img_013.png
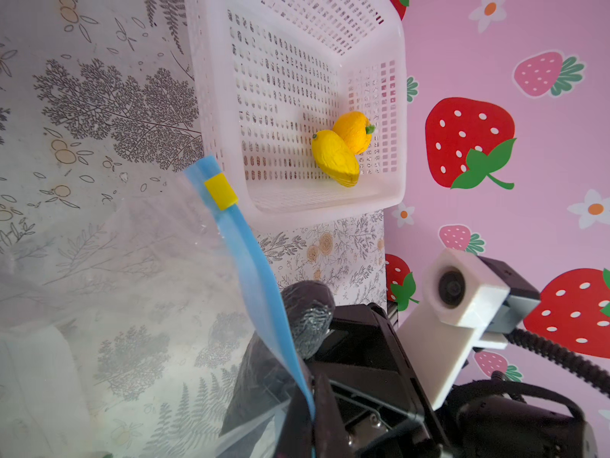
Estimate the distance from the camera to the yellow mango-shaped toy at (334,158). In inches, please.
14.8
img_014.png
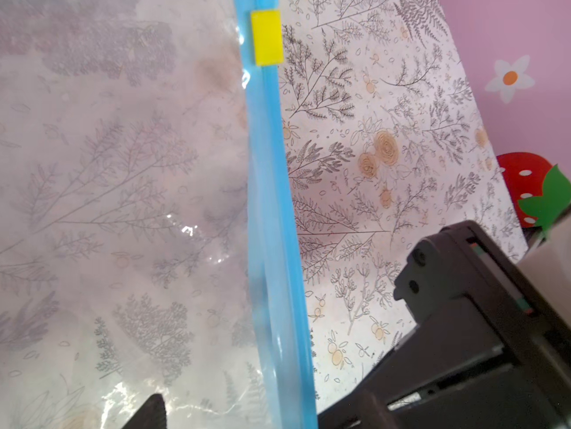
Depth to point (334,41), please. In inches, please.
13.2
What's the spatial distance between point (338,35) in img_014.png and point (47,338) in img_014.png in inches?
14.2
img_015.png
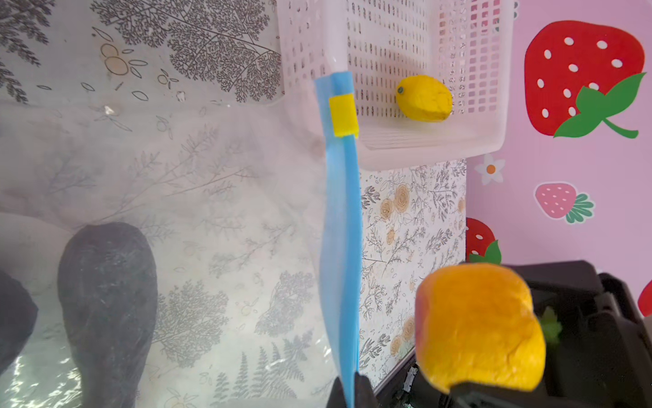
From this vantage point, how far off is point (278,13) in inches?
10.6
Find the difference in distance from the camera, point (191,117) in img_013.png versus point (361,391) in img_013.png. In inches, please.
5.7
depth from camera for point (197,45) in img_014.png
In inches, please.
9.6
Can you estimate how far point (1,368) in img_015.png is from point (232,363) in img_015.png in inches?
5.5
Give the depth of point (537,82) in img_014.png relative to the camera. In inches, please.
19.1
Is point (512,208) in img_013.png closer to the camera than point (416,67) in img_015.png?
nope
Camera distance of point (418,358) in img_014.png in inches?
4.1
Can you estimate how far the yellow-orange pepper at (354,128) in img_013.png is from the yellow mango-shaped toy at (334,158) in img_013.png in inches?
2.7
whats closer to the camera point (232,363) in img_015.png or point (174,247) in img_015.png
point (174,247) in img_015.png
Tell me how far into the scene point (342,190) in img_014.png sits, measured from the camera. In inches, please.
11.9
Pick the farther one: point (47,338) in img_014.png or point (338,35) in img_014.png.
point (338,35) in img_014.png
